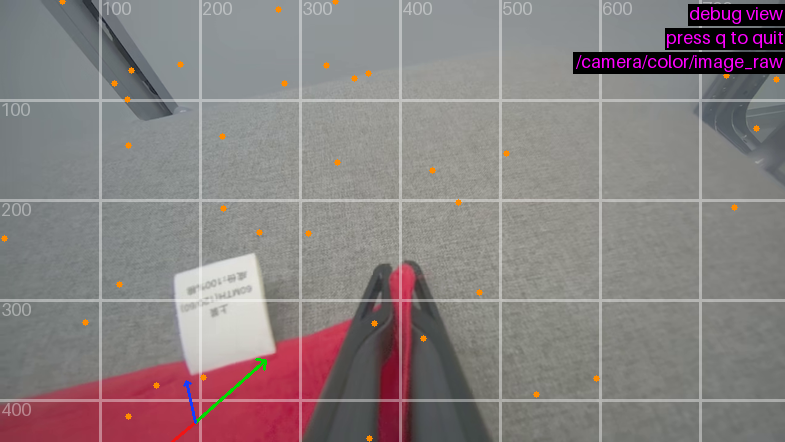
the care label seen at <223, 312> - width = 25 millimetres
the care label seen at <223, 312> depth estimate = 89 millimetres
